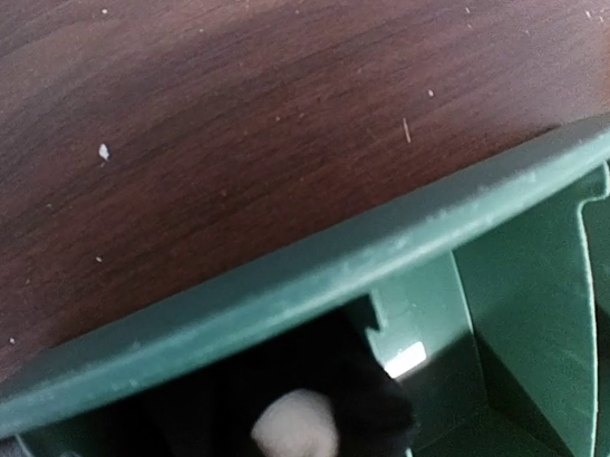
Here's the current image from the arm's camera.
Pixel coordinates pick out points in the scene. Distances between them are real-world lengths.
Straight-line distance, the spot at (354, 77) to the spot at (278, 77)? 0.028 meters.
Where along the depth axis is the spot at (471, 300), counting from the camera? 0.135 meters.
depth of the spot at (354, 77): 0.129 meters.
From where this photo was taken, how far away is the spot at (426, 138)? 0.136 meters.
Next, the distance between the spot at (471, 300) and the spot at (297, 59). 0.111 meters.
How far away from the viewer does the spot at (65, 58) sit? 0.106 meters.
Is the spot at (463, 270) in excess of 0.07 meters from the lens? Yep.
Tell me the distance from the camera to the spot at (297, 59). 0.124 meters.
